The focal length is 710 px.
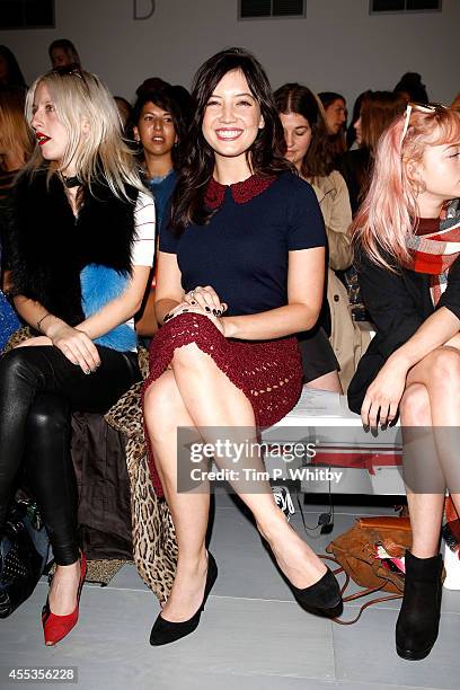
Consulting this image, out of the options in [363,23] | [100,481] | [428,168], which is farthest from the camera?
[363,23]

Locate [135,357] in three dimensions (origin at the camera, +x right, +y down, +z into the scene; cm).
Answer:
(-30, 4, 224)

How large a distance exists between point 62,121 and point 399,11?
5.52 m

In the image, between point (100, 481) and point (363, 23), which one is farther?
point (363, 23)

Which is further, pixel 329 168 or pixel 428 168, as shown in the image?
pixel 329 168

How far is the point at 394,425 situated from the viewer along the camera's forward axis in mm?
1984

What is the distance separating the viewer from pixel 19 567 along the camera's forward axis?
78.9 inches

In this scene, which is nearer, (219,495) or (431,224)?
(431,224)

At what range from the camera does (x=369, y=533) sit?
6.64 feet

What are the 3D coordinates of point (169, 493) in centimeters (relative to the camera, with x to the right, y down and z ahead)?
(-15, 38, 182)

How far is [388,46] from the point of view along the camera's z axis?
6719mm

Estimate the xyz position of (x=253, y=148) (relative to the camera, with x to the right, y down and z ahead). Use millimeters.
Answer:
(68, -581, 2105)

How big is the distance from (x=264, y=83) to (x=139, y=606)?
152 cm

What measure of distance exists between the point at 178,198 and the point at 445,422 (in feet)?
3.39

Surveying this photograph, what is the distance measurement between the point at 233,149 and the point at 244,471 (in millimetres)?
909

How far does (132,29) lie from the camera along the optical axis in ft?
22.9

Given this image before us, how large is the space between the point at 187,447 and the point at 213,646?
1.67ft

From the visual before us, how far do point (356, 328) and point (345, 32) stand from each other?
16.3ft

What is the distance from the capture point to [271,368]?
1975mm

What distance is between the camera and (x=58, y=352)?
2043 millimetres

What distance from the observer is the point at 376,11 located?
21.8 feet

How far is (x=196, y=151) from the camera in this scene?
2.16m

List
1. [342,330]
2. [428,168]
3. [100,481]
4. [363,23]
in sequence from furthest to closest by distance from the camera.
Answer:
1. [363,23]
2. [342,330]
3. [100,481]
4. [428,168]
